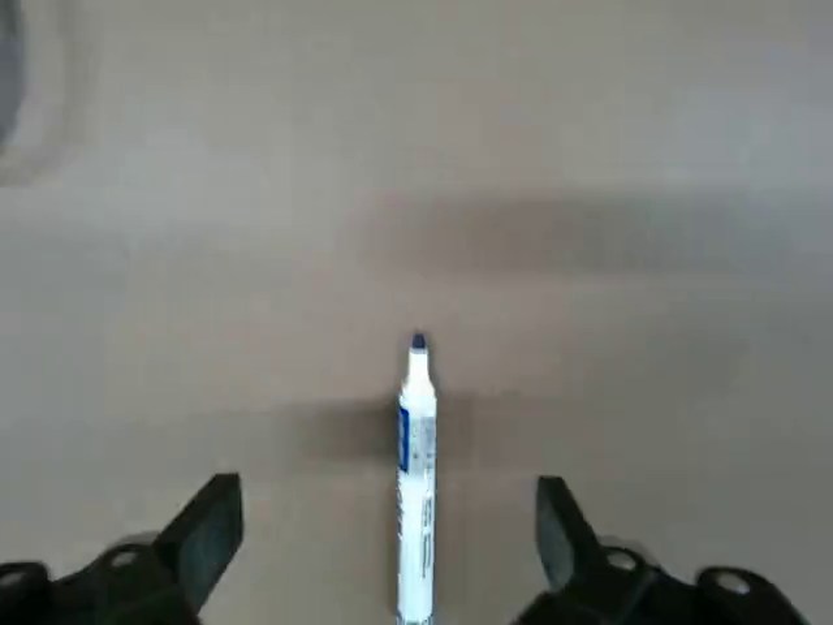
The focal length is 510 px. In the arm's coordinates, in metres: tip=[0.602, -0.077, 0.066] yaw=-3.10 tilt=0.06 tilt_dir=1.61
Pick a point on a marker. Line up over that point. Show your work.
Marker: pixel (418, 397)
Spot straight below the gripper: (401, 415)
Error right in the picture ≈ 0.007 m
Error up in the picture ≈ 0.008 m
Picture right, in the arm's axes = (cos(yaw), sin(yaw)) = (cos(-3.10), sin(-3.10)) = (-0.999, -0.042)
Picture up, in the arm's axes = (-sin(yaw), cos(yaw)) = (0.042, -0.999)
Move = error right × picture right + error up × picture up = 0.007 × (-0.999, -0.042) + 0.008 × (0.042, -0.999) = (-0.007, -0.008) m
New position = tip + move = (0.602, -0.077) + (-0.007, -0.008) = (0.595, -0.085) m
Distance to move = √((-0.007)² + (-0.008)²) = 0.011 m
Lined up to begin with (within 0.02 m)? 0.011 < 0.02, so yes
